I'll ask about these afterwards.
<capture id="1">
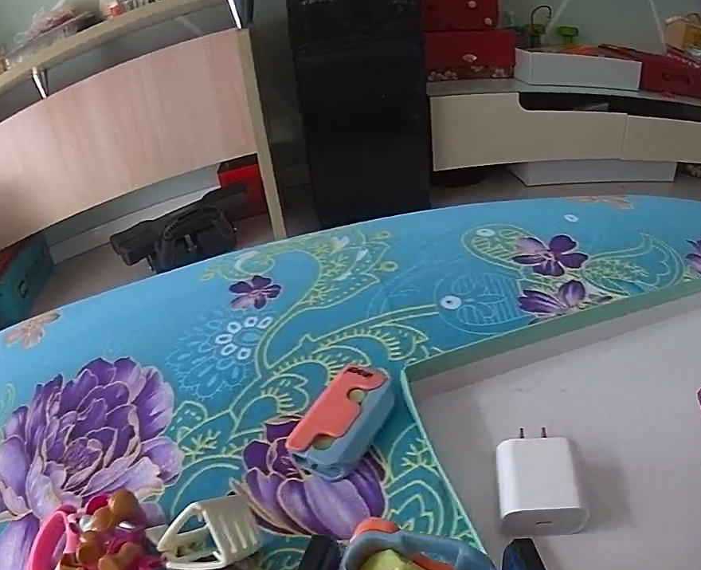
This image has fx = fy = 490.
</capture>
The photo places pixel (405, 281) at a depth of 38.4 cm.
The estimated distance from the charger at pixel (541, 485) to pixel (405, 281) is 21.3 cm.
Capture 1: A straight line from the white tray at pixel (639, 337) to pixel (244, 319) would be 29.4 cm long.
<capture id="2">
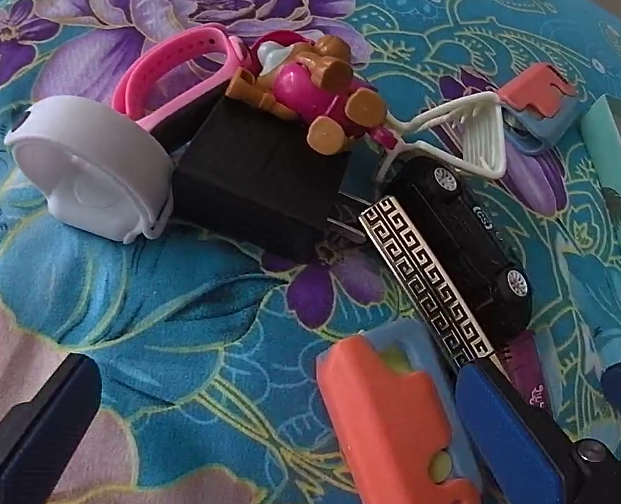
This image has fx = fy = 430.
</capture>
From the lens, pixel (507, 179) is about 19.5 cm away.
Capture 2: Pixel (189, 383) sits 12.7 cm from the camera.
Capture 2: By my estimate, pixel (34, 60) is 16.5 cm from the camera.
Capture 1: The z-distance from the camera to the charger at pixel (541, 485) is 19.8 cm.
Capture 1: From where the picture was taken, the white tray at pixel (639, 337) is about 30.4 cm away.
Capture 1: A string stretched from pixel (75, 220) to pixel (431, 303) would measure 160.6 cm.
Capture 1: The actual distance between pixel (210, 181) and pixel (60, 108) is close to 56.7 cm.
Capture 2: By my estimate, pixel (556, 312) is 16.7 cm from the camera.
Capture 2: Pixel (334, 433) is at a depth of 12.9 cm.
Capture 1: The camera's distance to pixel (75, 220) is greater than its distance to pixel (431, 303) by 119.1 cm.
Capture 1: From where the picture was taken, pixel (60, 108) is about 119.8 cm away.
